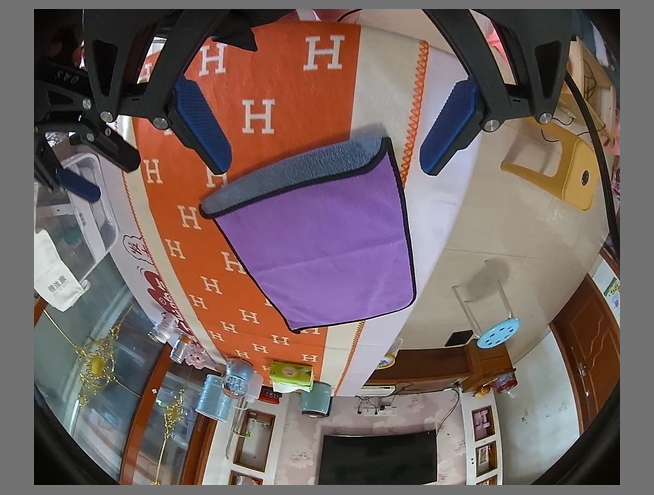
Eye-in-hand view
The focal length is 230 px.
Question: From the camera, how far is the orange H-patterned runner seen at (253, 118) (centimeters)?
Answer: 25.2 centimeters

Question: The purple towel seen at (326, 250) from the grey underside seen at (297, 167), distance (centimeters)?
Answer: 14.1 centimeters

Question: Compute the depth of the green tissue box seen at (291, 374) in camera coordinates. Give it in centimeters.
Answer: 60.2 centimeters

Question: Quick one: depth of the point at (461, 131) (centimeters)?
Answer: 7.0 centimeters

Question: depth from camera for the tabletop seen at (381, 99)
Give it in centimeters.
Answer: 22.7 centimeters

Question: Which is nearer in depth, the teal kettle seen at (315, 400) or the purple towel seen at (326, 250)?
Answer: The purple towel

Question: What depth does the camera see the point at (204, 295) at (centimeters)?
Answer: 48.1 centimeters

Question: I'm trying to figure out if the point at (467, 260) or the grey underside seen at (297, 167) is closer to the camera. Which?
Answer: The grey underside seen at (297, 167)

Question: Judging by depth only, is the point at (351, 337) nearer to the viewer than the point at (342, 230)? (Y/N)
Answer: N

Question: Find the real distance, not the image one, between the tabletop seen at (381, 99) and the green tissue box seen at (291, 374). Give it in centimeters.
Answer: 72.3 centimeters

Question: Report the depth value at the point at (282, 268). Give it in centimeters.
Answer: 38.9 centimeters

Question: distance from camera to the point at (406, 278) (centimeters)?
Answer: 37.7 centimeters

